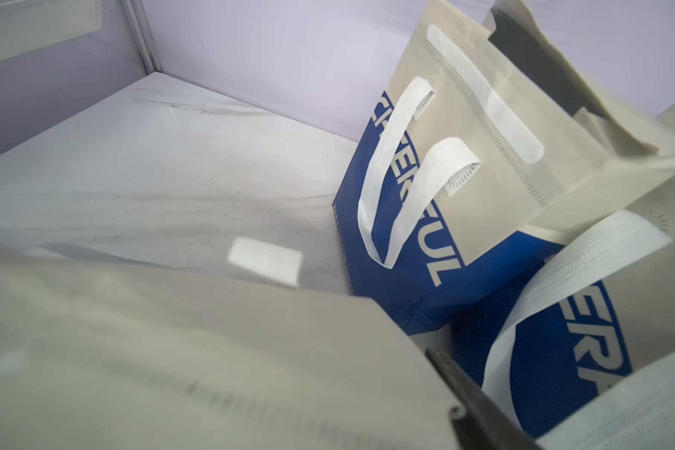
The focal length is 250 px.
[request] to reach the white handle at [625, 237] the gripper should move how much each direction in its frame
In millimeters, please.
[reply] Right by 160 millimetres, then up by 17 millimetres, then forward by 58 millimetres
